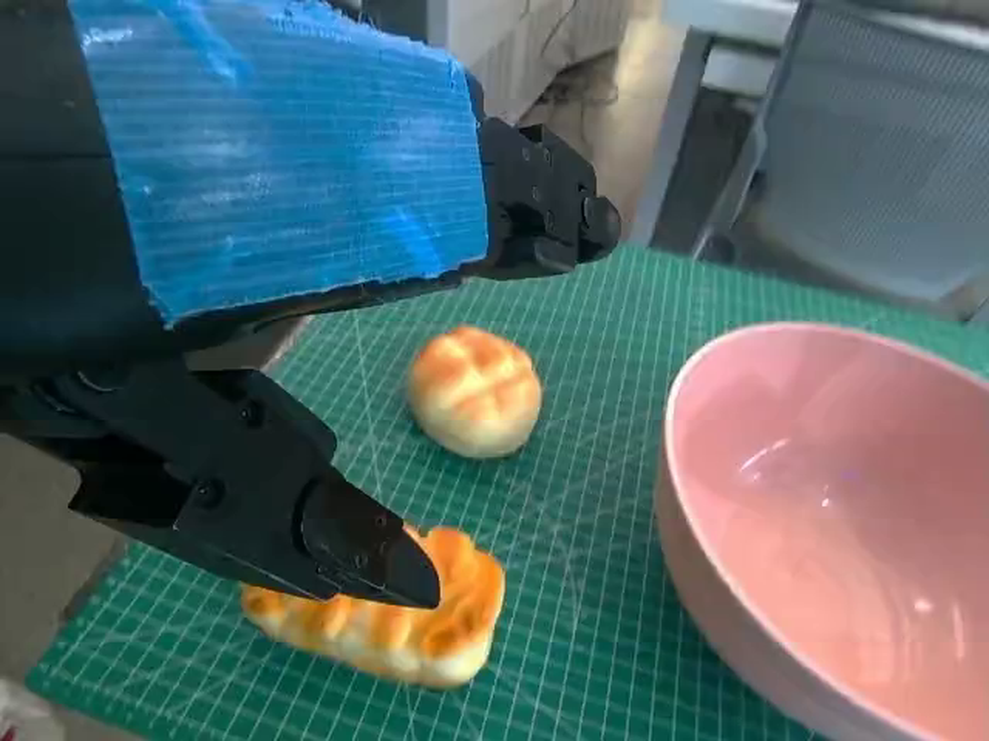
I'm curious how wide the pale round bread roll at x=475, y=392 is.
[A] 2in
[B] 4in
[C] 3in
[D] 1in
C
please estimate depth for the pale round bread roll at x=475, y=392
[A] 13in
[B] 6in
A
